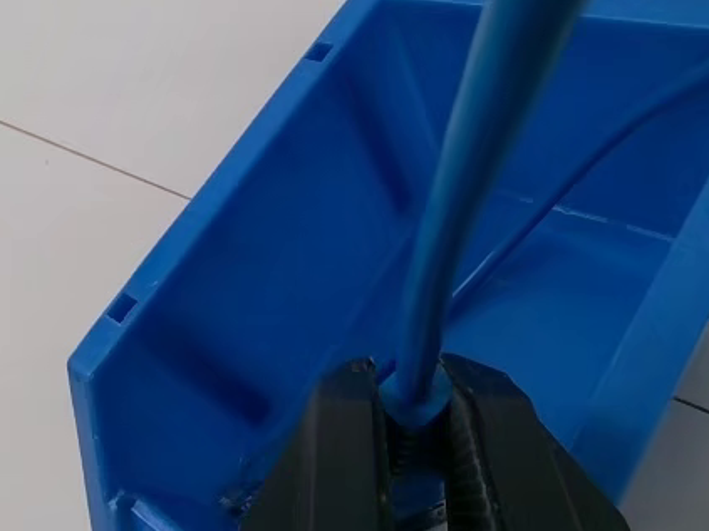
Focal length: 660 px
depth to the point at (218, 481) (centimeters): 19.2
direct distance the point at (123, 518)–the point at (175, 260) (centimeters): 7.0
the point at (51, 72) / the point at (170, 92) distance (centimeters): 11.7
